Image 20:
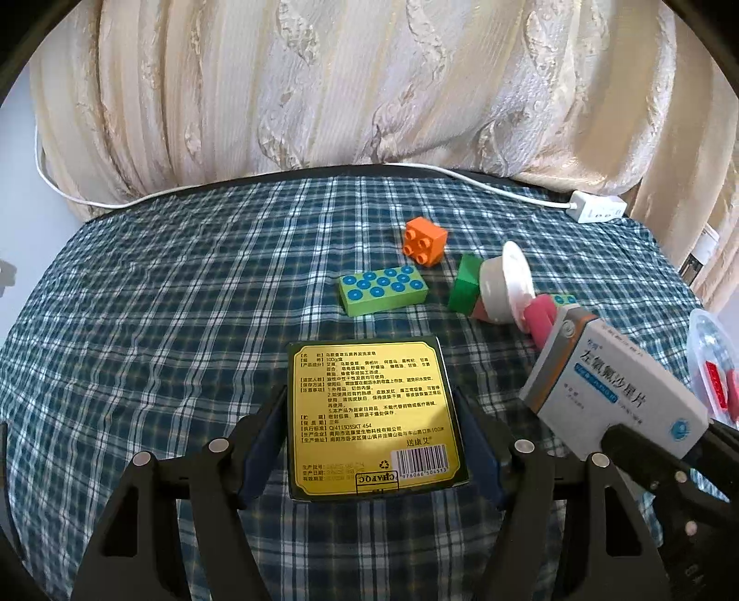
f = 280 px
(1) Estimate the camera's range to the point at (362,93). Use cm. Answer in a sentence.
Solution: The depth is 30.8 cm.
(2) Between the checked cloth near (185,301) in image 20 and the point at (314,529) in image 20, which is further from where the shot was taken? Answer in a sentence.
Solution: The checked cloth near (185,301) in image 20 is deeper.
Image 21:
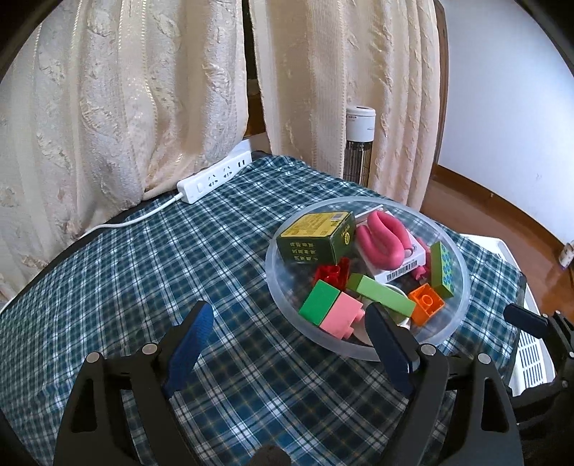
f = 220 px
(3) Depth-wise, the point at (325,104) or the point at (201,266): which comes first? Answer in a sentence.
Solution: The point at (201,266) sits closer.
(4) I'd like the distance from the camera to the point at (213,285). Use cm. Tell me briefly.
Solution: Close to 23.9 cm.
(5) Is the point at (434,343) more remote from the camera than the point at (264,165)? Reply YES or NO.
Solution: NO
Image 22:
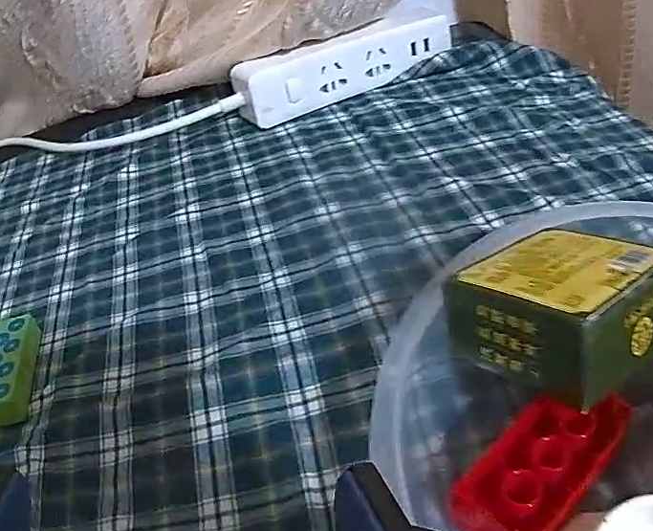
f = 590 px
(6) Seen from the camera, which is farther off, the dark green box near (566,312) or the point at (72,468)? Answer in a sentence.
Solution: The point at (72,468) is further away.
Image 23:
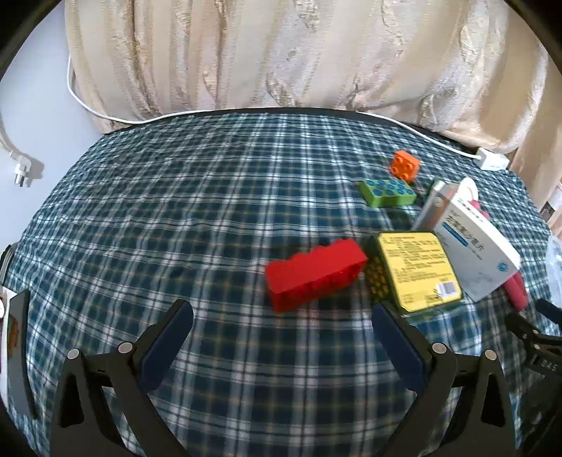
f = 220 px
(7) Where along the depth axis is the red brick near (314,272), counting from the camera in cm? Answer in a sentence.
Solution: The depth is 12.8 cm.
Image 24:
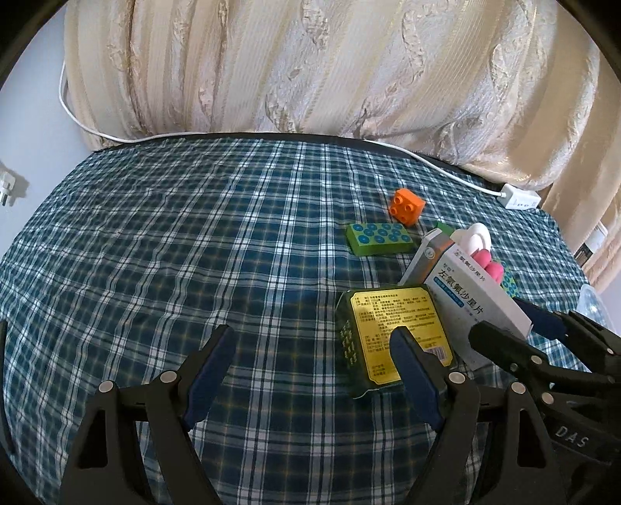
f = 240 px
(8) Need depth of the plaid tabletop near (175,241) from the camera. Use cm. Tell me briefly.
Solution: Approximately 20.4 cm.
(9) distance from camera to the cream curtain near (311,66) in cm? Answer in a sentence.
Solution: That's 30.2 cm.
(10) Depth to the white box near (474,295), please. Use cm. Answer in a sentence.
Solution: The white box near (474,295) sits about 12.9 cm away.
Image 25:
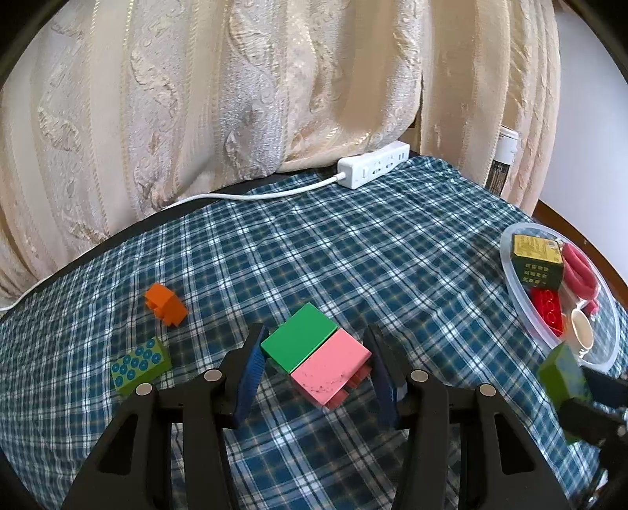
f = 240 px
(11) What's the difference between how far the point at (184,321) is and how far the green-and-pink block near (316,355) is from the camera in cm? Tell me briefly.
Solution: Roughly 10.1 cm farther from the camera.
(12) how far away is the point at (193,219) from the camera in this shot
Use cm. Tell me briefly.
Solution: 32.1 cm from the camera.
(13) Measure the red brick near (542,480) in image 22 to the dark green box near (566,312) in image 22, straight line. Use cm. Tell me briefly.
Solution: approx 5.1 cm
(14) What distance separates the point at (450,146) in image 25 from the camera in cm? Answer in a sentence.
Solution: That's 47.0 cm.
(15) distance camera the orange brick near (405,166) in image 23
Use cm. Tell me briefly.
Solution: Approximately 23.0 cm.
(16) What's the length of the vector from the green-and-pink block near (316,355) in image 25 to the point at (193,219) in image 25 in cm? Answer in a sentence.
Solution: It comes to 30.6 cm.
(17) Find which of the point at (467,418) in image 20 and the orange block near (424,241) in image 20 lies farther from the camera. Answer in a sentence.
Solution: I think the orange block near (424,241) in image 20.
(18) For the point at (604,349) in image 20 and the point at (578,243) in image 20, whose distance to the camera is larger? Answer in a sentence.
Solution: The farther one is the point at (578,243) in image 20.
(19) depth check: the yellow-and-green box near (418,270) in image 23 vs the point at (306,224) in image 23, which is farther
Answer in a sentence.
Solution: The point at (306,224) in image 23 is farther.
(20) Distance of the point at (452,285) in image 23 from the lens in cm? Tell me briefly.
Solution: 11.8 cm, roughly.
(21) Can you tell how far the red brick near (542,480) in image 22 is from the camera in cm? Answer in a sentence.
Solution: The depth is 16.4 cm.
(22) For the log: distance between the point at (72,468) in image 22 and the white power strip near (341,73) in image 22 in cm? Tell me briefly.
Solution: Around 33.2 cm.
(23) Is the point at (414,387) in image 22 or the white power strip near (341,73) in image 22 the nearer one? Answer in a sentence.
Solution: The nearer one is the point at (414,387) in image 22.
